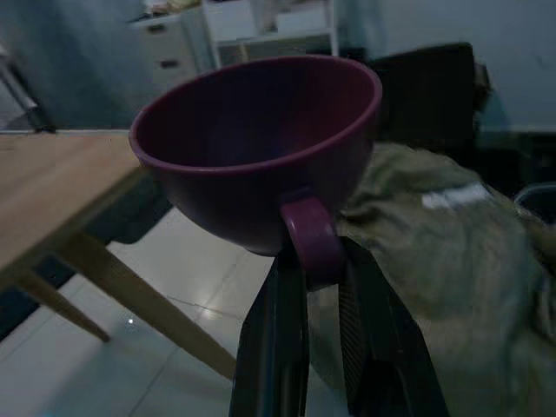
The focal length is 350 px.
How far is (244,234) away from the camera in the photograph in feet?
0.355

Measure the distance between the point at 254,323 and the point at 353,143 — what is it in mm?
54

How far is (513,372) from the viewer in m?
0.475

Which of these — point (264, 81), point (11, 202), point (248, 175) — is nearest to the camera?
point (248, 175)

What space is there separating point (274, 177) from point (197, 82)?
0.280 ft

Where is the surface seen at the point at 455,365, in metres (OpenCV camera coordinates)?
(0.243, 0.220, 0.488)

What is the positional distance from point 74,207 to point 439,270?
19.09 inches

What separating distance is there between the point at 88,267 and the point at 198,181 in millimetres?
447

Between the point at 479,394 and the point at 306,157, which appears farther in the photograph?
the point at 479,394

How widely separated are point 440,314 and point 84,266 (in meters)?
0.499

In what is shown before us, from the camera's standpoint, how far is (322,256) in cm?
8.5

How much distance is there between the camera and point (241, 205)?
0.095m

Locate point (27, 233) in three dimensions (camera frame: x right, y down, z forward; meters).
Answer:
(-0.237, 0.025, 0.328)

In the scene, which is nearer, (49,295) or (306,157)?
(306,157)

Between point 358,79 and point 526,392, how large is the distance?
1.794ft

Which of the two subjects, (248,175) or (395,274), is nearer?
(248,175)

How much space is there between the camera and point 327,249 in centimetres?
8.5

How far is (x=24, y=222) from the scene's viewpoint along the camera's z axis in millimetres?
347

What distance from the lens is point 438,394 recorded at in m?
0.062

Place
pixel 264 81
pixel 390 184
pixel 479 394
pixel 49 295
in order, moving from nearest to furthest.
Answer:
pixel 264 81 < pixel 479 394 < pixel 390 184 < pixel 49 295

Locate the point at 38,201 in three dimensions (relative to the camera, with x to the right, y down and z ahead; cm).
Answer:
(-26.1, -0.5, 37.9)

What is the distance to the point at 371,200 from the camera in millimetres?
645

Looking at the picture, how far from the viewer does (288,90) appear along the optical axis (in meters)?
0.160
